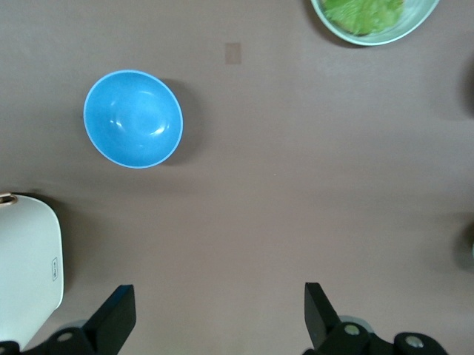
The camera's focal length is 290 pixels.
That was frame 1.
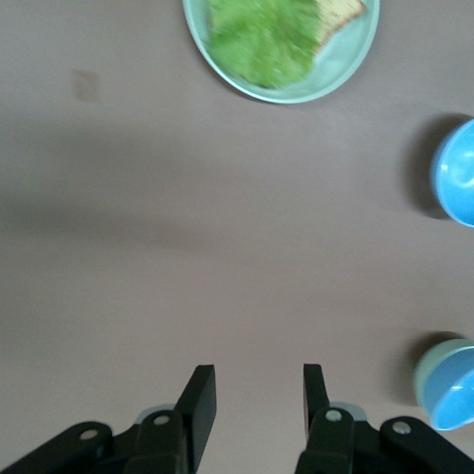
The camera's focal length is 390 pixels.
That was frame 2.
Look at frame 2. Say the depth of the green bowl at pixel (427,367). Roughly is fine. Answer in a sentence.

In camera coordinates, the green bowl at pixel (427,367) has a depth of 531 millimetres.

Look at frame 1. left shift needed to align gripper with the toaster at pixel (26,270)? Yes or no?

Yes.

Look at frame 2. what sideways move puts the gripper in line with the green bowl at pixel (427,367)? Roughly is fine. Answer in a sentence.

Seen from the wrist camera, the green bowl at pixel (427,367) is offset from the fingertips by 210 millimetres to the right.

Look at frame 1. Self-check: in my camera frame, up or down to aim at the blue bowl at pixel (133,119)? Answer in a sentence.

To point straight at the blue bowl at pixel (133,119), the robot's hand shifts in its camera picture up.

